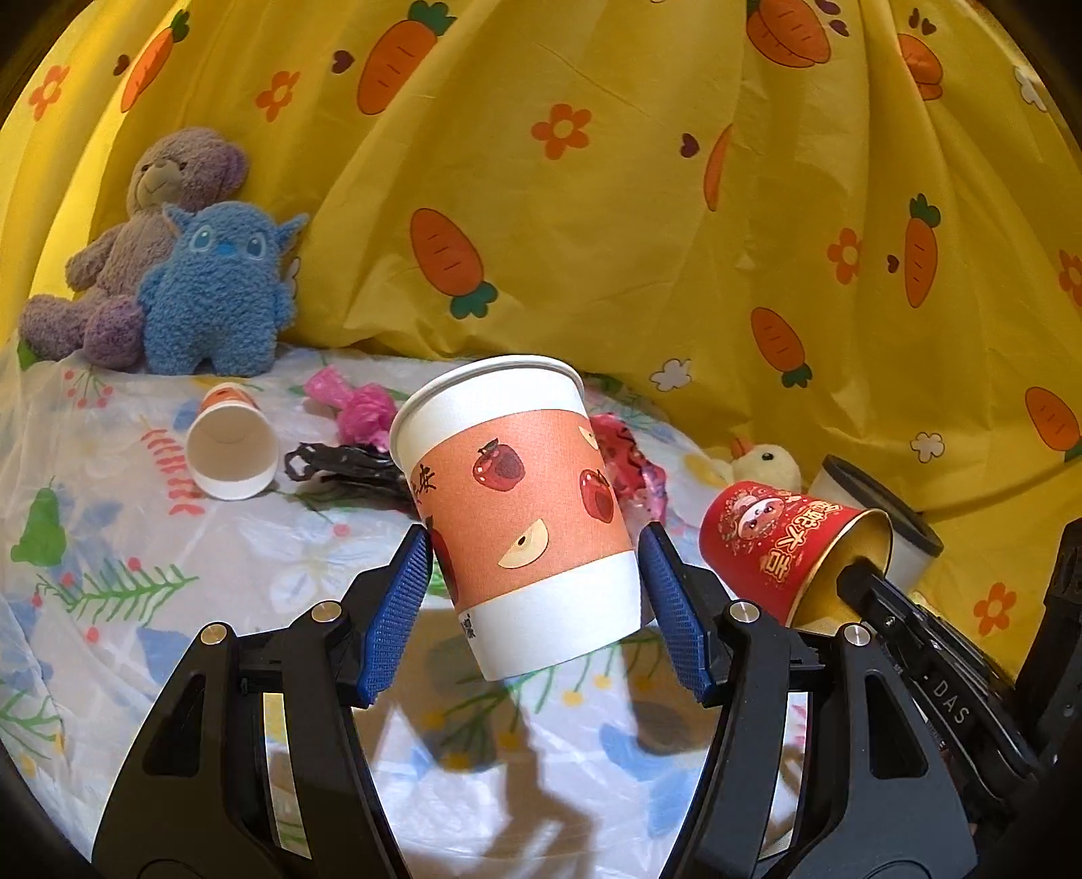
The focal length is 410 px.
**Question:** Can I get the width of the apple-print paper cup?
**Answer:** 51 mm

**Question:** What's the distance from my viewpoint to the apple-print paper cup?
**Answer:** 99 mm

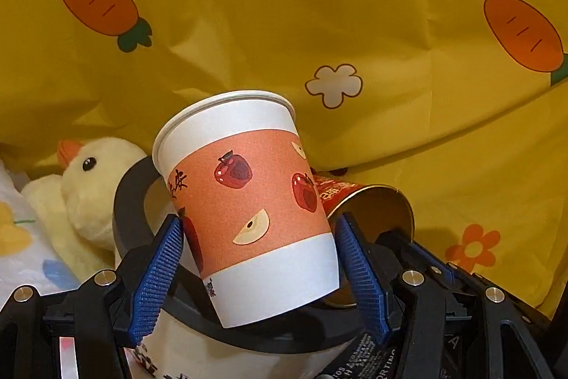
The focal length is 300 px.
**Question:** What's the distance from my viewpoint to the yellow plush duck?
**Answer:** 286 mm

